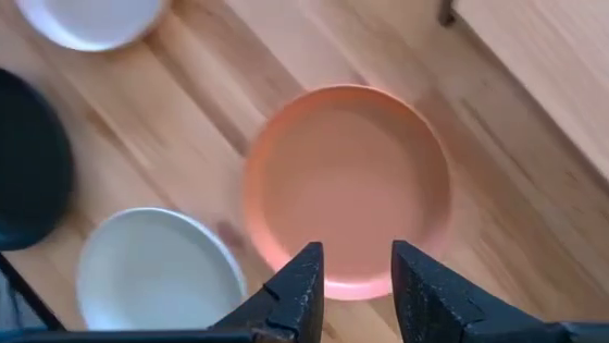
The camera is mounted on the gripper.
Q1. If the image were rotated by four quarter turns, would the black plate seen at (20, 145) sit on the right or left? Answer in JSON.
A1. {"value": "left"}

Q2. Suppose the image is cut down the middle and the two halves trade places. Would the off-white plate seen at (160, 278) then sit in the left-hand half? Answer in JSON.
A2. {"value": "no"}

